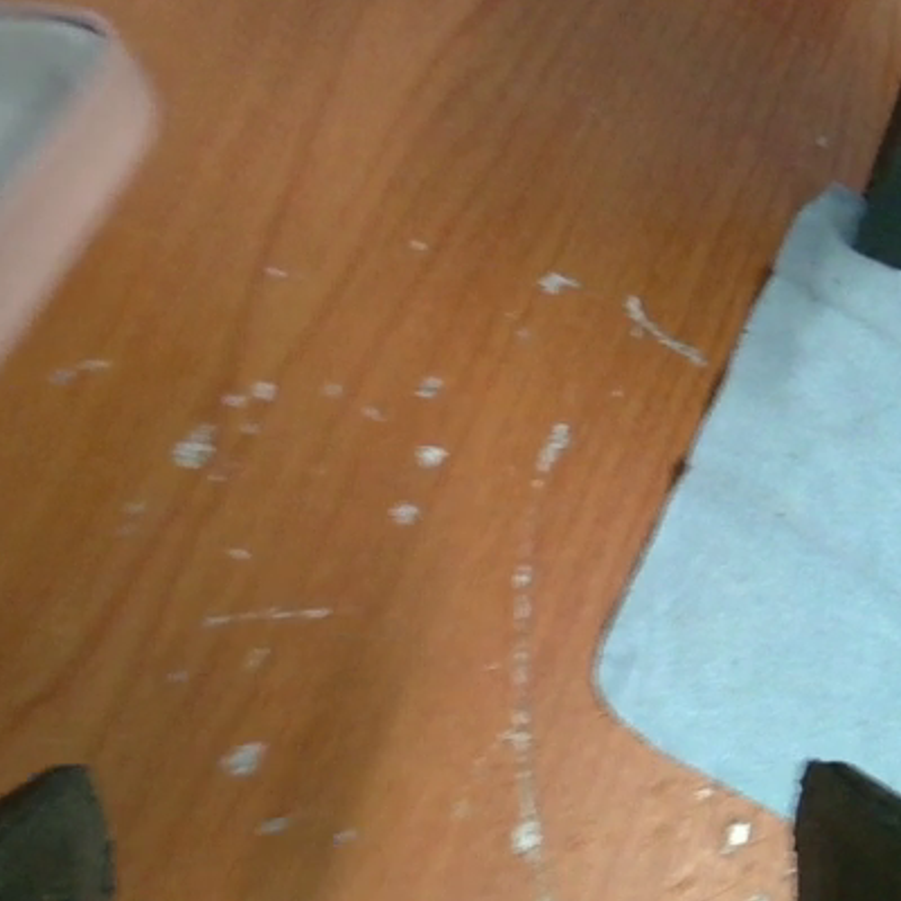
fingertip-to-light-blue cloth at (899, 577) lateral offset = 9.3 cm to the right.
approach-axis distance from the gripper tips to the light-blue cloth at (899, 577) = 8.5 cm.
